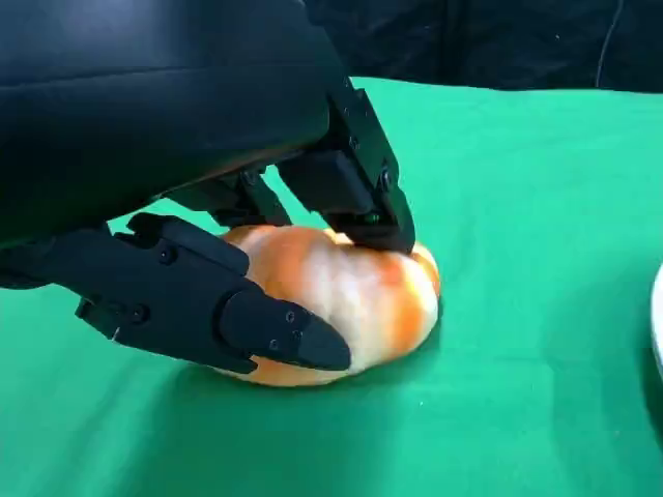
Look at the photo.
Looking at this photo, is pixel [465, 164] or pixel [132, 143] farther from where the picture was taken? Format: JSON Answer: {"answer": "pixel [465, 164]"}
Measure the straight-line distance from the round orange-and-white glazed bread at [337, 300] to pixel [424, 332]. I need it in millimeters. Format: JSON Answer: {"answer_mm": 42}
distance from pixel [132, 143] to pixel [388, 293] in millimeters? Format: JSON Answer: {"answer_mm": 107}
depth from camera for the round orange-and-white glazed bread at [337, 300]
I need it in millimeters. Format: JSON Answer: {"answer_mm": 141}
